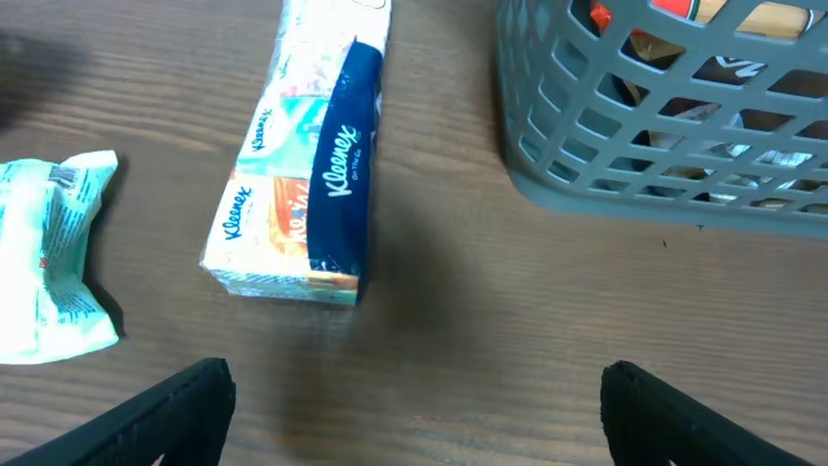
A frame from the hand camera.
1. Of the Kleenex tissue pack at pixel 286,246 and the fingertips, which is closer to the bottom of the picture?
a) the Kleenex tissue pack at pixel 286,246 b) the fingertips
b) the fingertips
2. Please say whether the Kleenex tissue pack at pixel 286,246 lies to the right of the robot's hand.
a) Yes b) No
b) No
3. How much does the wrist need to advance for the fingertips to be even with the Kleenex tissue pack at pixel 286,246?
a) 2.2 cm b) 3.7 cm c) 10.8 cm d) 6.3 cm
c) 10.8 cm
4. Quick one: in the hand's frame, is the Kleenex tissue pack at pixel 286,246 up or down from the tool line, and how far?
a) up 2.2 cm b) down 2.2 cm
b) down 2.2 cm
